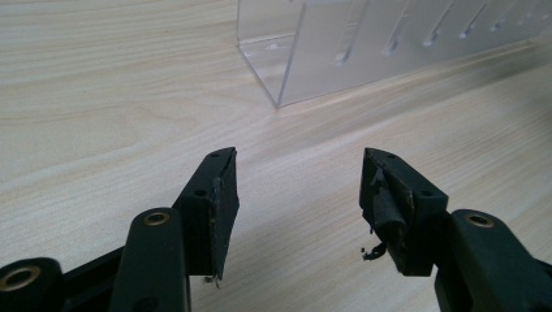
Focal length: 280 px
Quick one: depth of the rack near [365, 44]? About 16.2 cm.
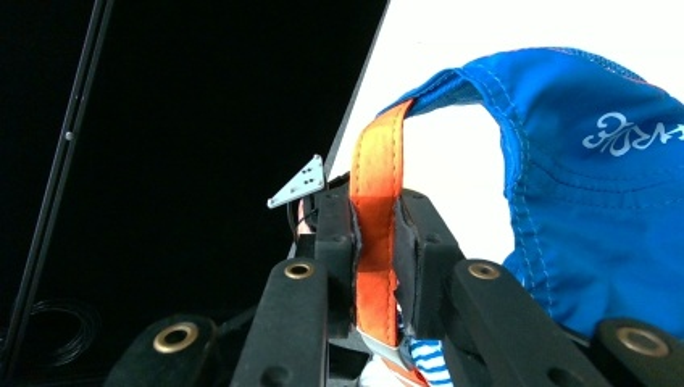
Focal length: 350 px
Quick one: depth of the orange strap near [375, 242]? About 11.6 cm.
